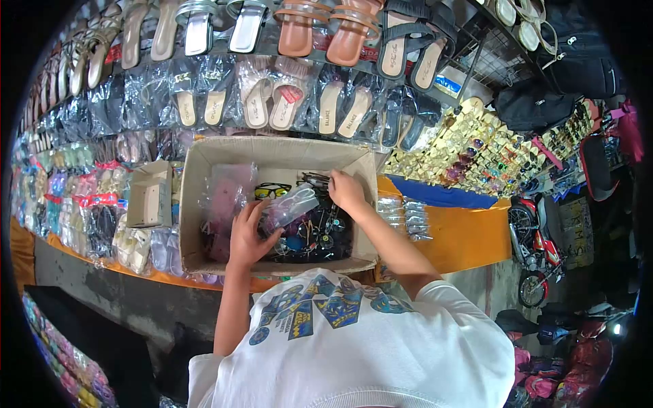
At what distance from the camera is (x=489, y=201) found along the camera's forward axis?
1196 mm

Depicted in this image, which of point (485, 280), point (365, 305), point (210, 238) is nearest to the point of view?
point (365, 305)

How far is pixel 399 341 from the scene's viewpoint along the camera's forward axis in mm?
181

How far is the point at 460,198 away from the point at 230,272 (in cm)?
131.3

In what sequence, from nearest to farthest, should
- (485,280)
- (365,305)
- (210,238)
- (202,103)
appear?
(365,305) < (202,103) < (210,238) < (485,280)

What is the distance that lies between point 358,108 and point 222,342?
680mm

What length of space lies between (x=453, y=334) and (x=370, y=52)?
60.2 cm

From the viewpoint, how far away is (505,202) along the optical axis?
129.4 cm

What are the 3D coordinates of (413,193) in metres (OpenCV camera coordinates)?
(0.460, -0.087, 1.090)

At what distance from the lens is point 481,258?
3.781 ft

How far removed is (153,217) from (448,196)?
4.871ft

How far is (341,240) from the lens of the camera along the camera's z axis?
0.709 m

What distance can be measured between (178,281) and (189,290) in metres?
0.795

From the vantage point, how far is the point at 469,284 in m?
1.768

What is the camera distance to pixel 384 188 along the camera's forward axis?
95.9cm

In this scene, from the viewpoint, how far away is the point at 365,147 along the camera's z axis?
0.586 m

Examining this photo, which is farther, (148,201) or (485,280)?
(485,280)

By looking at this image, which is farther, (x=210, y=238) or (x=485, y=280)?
(x=485, y=280)

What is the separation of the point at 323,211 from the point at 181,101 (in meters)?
0.558

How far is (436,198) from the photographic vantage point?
112.3 centimetres

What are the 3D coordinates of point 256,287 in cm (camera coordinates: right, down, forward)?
(-28.7, 30.6, 74.5)

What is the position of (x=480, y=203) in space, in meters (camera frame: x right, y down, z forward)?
(1.057, -0.041, 1.194)

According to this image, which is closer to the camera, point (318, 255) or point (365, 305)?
point (365, 305)
